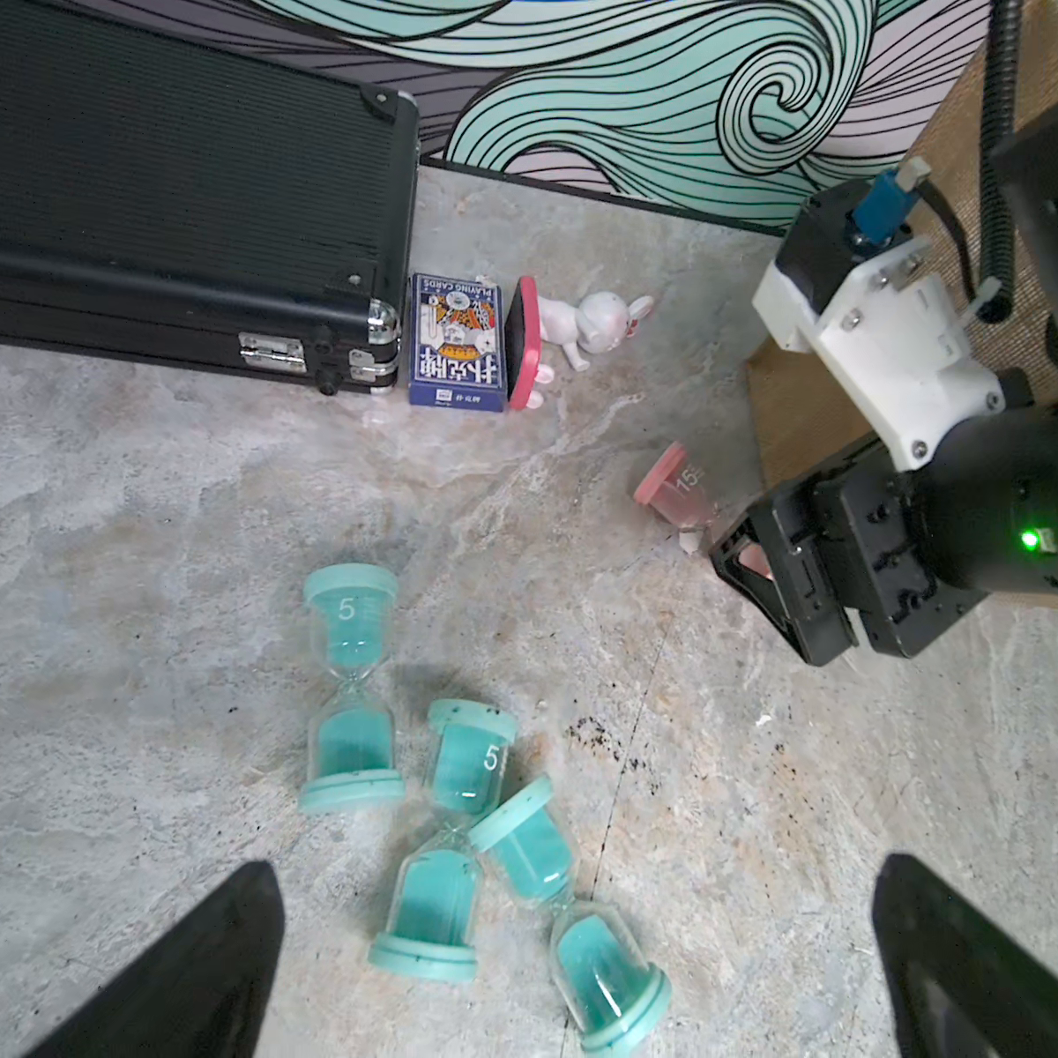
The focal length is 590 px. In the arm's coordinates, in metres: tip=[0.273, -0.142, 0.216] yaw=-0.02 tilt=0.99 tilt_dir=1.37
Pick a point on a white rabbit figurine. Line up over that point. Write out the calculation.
White rabbit figurine: at (591, 324)
Where the gripper would land: (458, 882)
Error right in the image ≈ 0.057 m
Error up in the image ≈ 0.305 m
Image right, in the arm's axes = (cos(yaw), sin(yaw)) = (cos(-0.02), sin(-0.02)) = (1.000, -0.020)
Image up, in the arm's axes = (-sin(yaw), cos(yaw)) = (0.020, 1.000)
Move = error right × image right + error up × image up = 0.057 × (1.000, -0.020) + 0.305 × (0.020, 1.000) = (0.063, 0.304) m
Goal = tip + move = (0.273, -0.142) + (0.063, 0.304) = (0.336, 0.162) m
Length of the move = √(0.063² + 0.304²) = 0.310 m
Already lined up (within 0.02 m)? 0.310 ≥ 0.02, so no
